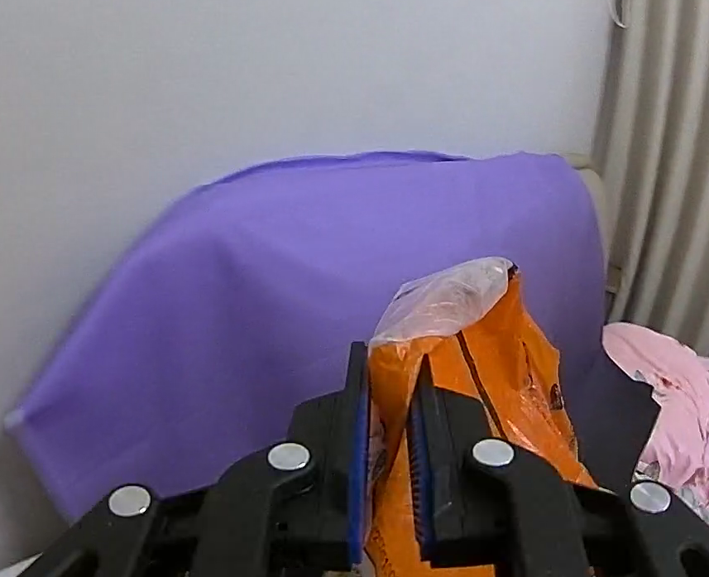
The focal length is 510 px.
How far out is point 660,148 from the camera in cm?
132.3

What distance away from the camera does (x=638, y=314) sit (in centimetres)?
148.2

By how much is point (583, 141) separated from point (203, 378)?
1.330m

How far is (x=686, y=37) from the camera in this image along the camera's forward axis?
1.166 meters

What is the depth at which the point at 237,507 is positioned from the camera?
0.221ft

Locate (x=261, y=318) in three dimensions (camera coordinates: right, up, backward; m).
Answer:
(-0.051, -0.016, -0.273)

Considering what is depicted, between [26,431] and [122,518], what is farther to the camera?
[26,431]

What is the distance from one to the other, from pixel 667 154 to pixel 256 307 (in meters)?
1.518

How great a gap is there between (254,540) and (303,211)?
25.1 centimetres

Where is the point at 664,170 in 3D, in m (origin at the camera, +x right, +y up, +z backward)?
(0.959, 0.347, -1.334)

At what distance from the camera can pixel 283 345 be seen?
28.1 centimetres

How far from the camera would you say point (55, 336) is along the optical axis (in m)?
0.226

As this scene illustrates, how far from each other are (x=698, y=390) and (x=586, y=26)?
0.910 m

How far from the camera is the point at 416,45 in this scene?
0.436m

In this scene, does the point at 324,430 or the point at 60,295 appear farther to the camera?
the point at 60,295

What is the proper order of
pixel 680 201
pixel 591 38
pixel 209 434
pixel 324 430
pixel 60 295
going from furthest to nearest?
pixel 680 201 → pixel 591 38 → pixel 209 434 → pixel 60 295 → pixel 324 430

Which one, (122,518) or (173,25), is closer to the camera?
(122,518)

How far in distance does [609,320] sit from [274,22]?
5.061 ft

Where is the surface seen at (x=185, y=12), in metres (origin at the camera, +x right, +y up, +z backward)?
(-0.092, 0.143, -0.230)

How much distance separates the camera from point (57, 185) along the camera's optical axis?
20.5 centimetres

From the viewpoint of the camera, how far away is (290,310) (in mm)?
282

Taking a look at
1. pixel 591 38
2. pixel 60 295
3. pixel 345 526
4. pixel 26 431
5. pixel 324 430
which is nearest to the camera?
pixel 345 526

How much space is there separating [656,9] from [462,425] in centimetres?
166.7
